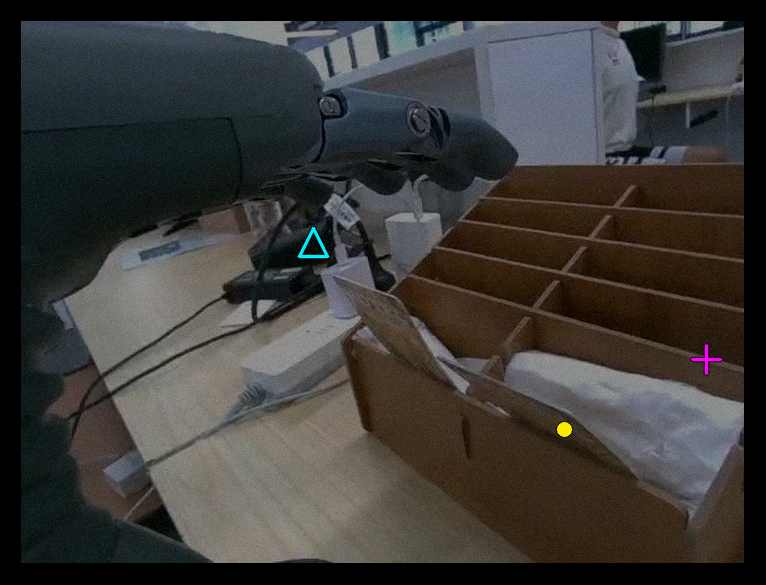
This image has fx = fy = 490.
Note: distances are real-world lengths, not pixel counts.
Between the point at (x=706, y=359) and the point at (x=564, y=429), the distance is 5.7 centimeters.
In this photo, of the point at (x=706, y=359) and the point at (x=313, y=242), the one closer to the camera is the point at (x=706, y=359).
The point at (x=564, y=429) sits 16.2 centimeters from the camera.
